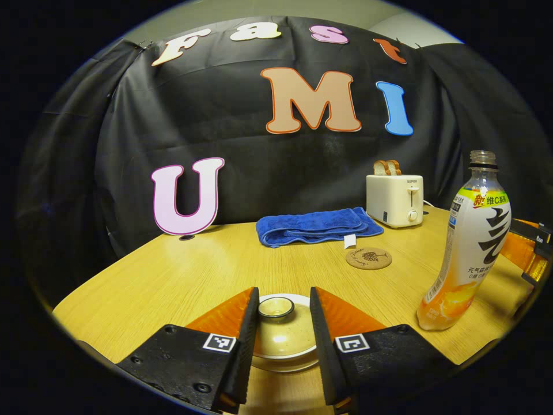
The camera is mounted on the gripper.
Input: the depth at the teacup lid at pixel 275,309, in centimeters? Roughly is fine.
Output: 11 centimeters
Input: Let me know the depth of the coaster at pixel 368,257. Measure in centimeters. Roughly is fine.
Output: 29 centimeters
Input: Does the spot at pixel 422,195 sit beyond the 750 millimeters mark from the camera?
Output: no
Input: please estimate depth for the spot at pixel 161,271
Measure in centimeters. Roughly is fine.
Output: 31 centimeters
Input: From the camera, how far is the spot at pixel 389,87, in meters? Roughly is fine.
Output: 0.51 meters
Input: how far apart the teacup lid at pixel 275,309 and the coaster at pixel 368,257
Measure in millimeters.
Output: 243 millimeters
